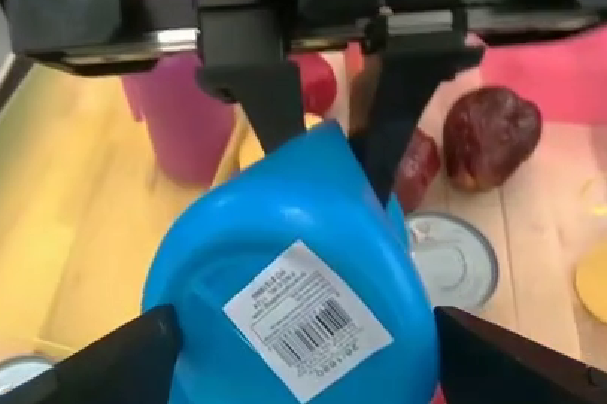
The gripper is lined up with the purple bottle once it moves 2.6 inches to the left and 0.8 inches up.
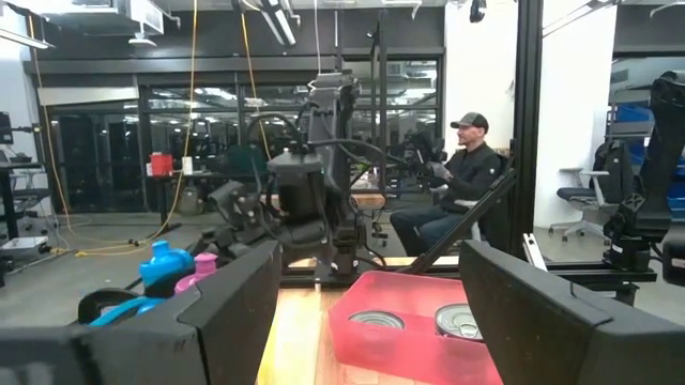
The gripper is lined up with the purple bottle once it moves 5.9 inches to the left and 4.8 inches down.
